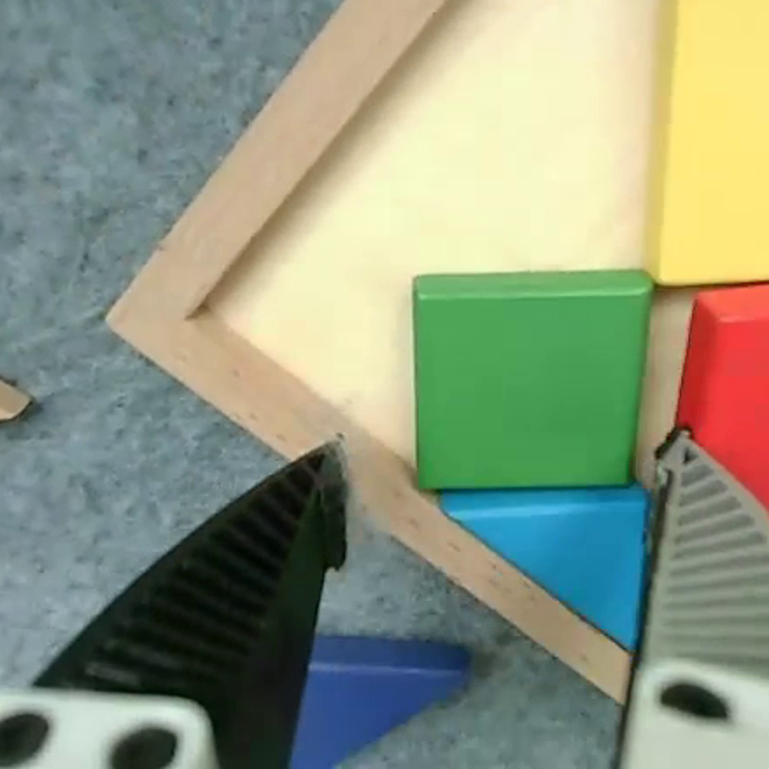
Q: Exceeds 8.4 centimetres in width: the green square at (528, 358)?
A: No
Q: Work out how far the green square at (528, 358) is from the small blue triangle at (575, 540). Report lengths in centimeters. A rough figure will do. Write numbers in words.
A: Four centimetres
